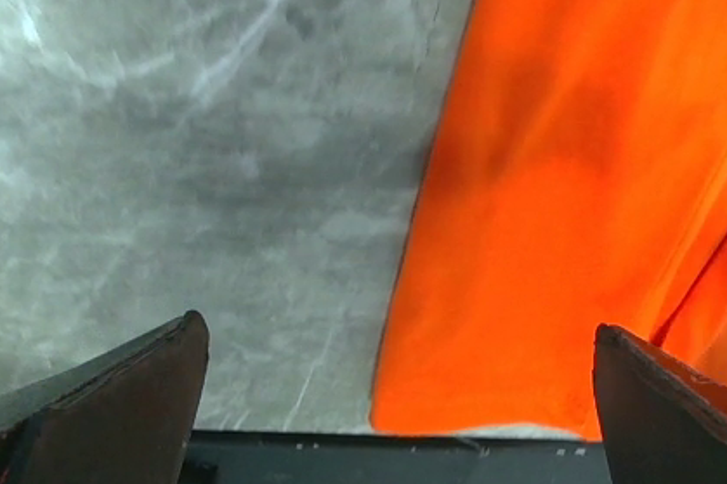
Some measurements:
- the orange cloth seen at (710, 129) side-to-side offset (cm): right: 10
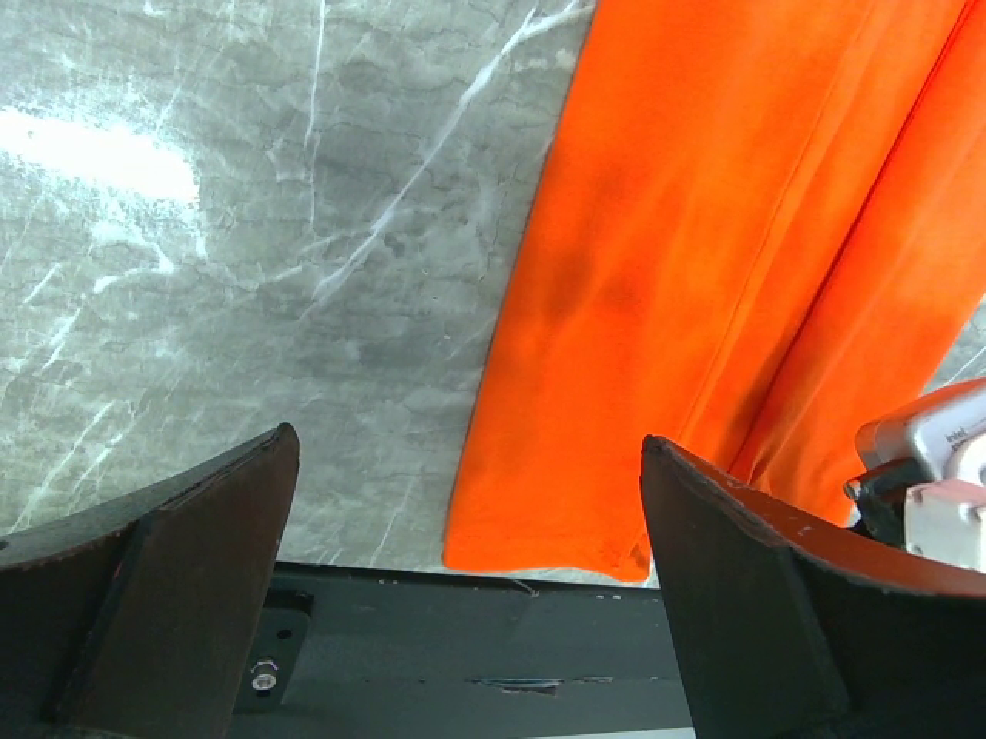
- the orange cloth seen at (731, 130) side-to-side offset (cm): right: 9
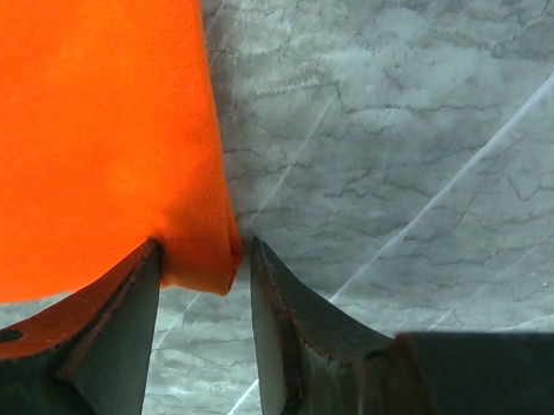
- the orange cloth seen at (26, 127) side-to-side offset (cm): left: 5
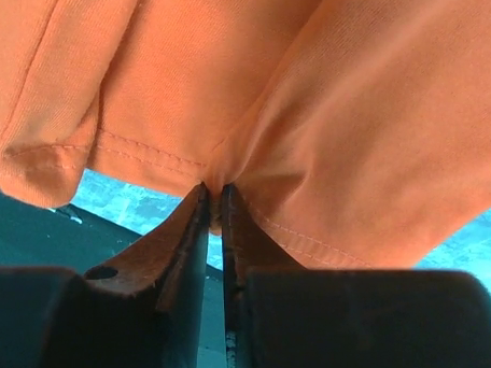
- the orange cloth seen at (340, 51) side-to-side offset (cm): right: 3
